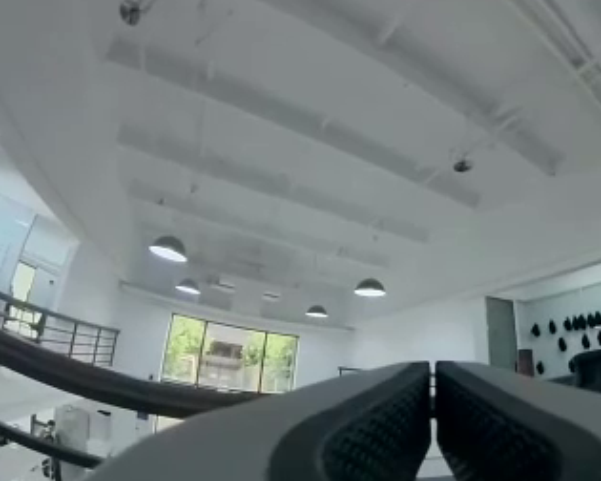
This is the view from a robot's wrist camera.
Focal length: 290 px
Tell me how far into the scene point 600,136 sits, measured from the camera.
1.943m

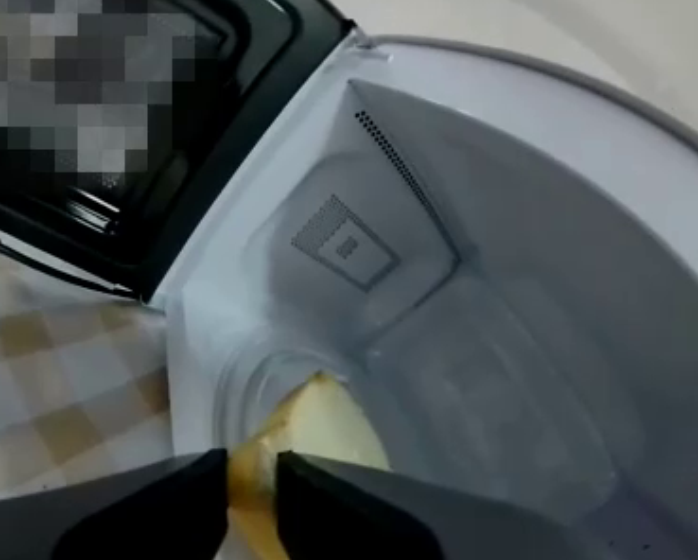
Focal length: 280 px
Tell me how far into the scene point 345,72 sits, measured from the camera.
0.154m

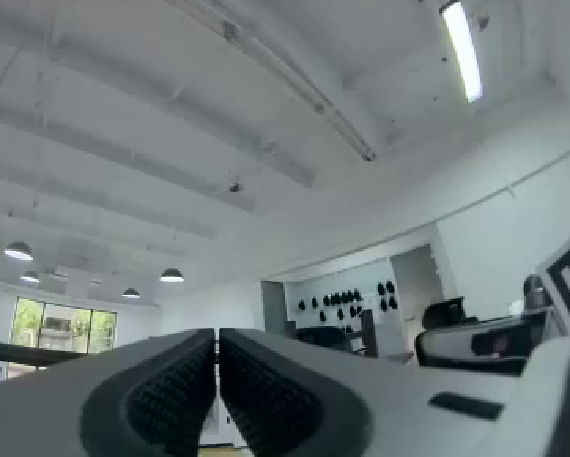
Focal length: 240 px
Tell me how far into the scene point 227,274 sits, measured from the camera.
5.405m

